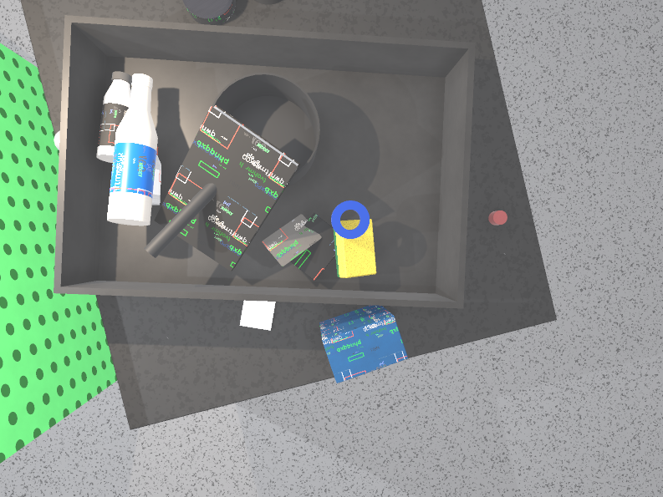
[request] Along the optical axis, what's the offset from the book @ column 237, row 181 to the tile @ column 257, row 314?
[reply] 11.3 centimeters
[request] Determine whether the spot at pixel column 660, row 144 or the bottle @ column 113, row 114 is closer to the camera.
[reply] the bottle @ column 113, row 114
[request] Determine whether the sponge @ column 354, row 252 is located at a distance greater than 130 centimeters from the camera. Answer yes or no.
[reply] no
